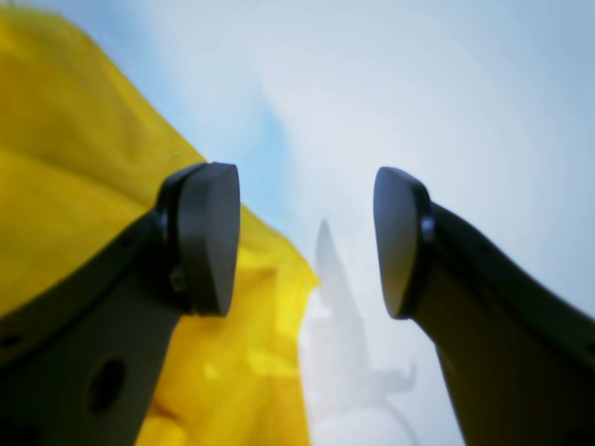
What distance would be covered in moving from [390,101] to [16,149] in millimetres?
183

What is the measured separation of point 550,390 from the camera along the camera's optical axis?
0.05 m

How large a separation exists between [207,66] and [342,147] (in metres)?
0.08

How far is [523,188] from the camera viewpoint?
0.22 m

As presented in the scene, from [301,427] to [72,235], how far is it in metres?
0.15

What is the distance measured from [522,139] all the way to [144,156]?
22.7 cm

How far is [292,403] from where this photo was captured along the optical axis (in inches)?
7.13

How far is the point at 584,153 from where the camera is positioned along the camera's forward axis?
0.24 meters

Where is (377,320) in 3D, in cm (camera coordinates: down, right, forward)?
(5.5, 4.5, 19.5)

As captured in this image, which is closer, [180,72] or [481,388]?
[481,388]

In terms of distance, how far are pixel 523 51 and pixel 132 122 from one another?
23.9 centimetres

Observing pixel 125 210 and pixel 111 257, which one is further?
pixel 125 210

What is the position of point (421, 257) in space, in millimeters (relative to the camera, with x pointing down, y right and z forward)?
(8, 28, 80)

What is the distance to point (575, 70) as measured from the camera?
9.19 inches

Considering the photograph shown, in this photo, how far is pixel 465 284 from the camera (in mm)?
68

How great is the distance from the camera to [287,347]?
18.0 centimetres

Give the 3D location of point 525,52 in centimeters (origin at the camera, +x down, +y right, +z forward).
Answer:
(-11.0, 14.8, 22.1)

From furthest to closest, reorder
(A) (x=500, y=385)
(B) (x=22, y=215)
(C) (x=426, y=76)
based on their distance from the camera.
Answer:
(C) (x=426, y=76)
(B) (x=22, y=215)
(A) (x=500, y=385)

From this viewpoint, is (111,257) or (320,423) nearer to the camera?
(111,257)

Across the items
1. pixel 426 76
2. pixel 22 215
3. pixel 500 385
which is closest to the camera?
pixel 500 385

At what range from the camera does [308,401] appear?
0.603ft

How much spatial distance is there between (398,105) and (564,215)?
143 millimetres

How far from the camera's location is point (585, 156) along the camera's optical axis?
9.32 inches
